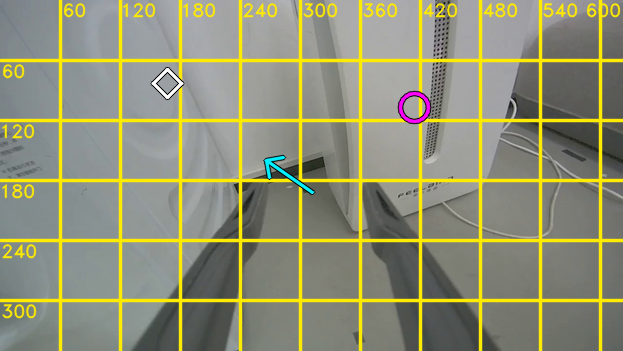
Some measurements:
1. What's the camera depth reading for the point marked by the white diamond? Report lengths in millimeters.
489 millimeters.
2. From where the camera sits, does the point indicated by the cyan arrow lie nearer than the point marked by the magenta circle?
No.
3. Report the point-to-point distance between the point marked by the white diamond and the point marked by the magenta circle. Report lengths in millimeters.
491 millimeters.
